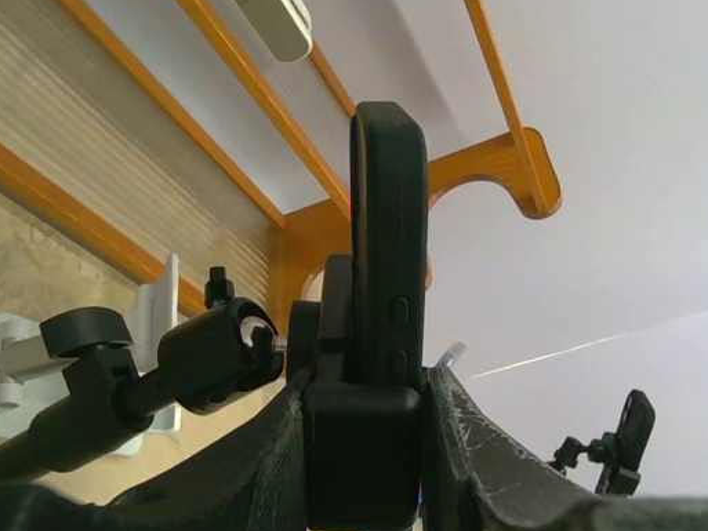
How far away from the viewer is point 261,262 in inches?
24.69

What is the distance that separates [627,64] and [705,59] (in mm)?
83

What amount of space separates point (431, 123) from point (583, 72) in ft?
0.526

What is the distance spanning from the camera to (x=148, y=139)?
514 mm

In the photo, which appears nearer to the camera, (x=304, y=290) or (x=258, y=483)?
(x=258, y=483)

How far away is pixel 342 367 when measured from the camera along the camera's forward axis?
0.417 feet

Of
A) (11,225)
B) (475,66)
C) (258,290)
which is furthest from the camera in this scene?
(258,290)

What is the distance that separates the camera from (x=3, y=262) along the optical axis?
0.352 metres

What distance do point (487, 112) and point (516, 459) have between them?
55.9 centimetres

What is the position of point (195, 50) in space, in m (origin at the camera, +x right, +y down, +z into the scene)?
(-0.132, -0.182, 0.518)

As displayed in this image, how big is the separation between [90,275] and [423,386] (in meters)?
0.341

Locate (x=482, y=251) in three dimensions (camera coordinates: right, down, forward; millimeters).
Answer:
(181, -19, 818)

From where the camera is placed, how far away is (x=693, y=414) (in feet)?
3.064

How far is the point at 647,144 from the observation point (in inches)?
26.06

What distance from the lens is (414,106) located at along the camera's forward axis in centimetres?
59.7

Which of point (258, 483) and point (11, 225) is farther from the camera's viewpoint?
point (11, 225)

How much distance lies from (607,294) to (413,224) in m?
0.928

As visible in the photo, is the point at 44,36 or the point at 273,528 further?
the point at 44,36

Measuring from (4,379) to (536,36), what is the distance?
0.497 m

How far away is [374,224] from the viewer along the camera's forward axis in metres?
0.106

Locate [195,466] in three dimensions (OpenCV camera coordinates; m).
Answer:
(-0.023, 0.030, 0.089)

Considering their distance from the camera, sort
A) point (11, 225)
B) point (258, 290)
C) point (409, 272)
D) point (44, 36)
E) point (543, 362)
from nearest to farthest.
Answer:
point (409, 272)
point (11, 225)
point (44, 36)
point (258, 290)
point (543, 362)

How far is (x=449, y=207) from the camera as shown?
0.737 metres
